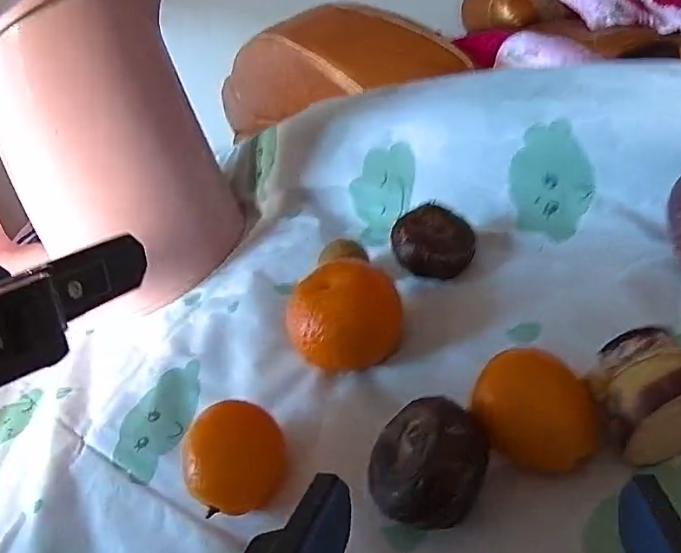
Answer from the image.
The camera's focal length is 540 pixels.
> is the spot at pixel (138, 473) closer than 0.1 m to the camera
No.
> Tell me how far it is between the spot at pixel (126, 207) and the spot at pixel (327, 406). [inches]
roughly 7.5 in
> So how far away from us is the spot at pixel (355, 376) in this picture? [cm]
20.9 cm.
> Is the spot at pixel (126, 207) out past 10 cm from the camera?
Yes.
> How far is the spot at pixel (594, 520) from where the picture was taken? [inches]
That's 4.9 in.
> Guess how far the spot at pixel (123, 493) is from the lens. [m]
Depth: 0.202 m.
